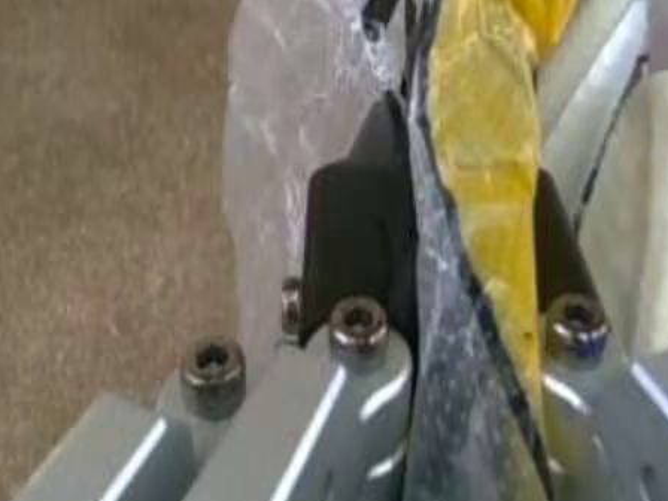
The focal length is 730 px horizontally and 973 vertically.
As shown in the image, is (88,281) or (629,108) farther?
(88,281)

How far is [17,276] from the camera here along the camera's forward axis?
0.49 m

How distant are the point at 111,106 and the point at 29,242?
0.11 m

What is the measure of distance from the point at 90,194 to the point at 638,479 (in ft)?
1.62

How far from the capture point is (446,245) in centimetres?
10.2

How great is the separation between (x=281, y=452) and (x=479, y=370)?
0.099ft

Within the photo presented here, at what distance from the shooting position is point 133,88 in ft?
1.91

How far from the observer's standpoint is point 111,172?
542mm

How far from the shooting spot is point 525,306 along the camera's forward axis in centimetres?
9.9

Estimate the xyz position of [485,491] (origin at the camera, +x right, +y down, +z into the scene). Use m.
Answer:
(0.020, 0.024, 0.098)

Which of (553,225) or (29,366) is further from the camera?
(29,366)

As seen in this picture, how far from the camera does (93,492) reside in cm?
8.2

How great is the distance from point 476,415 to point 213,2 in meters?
0.60

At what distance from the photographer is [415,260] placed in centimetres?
10.8

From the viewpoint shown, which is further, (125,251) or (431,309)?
(125,251)

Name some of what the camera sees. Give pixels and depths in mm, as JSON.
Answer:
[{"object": "yellow wrapper", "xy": [519, 6], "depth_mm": 115}]

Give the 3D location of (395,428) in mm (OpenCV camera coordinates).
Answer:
(8, 18, 98)

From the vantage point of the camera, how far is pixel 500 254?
101mm
